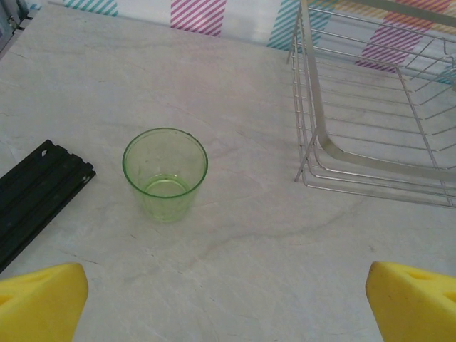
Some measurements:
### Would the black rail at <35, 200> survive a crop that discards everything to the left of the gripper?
no

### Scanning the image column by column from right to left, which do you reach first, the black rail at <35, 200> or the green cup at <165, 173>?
the green cup

